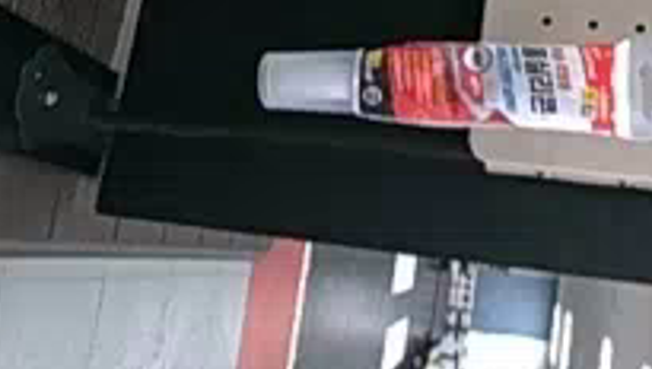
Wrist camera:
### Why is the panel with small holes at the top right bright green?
The panel with small holes isn't green; it is beige.

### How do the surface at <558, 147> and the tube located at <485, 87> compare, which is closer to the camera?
The tube located at <485, 87>.

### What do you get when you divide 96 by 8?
Dividing 96 by 8 gives 12.

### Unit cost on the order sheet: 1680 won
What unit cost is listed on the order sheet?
1680 won

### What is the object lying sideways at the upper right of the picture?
It is a squeeze tube with a red and white label and a long pale cap.

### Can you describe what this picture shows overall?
A capped tube with a printed label lies sideways over a dark surface, partly in front of a beige panel with small holes. Below the dark surface is an area that looks like a printed road scene, with grey, red and white stripes. A dark bracket-like part is at the upper left.

